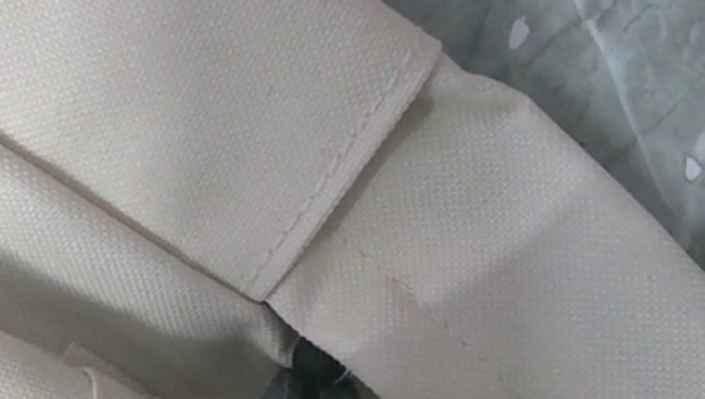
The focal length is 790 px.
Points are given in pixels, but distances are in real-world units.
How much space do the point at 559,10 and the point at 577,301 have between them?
0.048m

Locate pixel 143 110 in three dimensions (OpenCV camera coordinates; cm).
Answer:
(-3.1, -1.3, 12.1)

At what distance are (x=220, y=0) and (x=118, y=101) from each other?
0.070ft

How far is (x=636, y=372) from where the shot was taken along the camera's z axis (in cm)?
11.5

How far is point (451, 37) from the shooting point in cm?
13.7

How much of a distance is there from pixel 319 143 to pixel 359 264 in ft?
0.065

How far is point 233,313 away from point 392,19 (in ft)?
0.171

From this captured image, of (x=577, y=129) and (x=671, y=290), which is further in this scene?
(x=577, y=129)

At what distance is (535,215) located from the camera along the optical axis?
0.120 m

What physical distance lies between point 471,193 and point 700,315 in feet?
0.124

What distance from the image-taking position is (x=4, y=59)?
0.399 feet

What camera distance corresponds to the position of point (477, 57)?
13.7cm

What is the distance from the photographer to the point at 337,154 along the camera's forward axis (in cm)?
11.9

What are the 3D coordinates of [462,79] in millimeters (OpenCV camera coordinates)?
(16, -18, 122)

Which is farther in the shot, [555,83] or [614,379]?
[555,83]

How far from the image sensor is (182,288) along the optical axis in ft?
0.415

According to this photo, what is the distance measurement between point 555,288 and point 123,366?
0.238 feet

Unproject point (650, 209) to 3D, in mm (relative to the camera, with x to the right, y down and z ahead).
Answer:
(51, 2, 136)

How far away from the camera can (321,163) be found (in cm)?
11.9

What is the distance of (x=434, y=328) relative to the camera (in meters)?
0.122
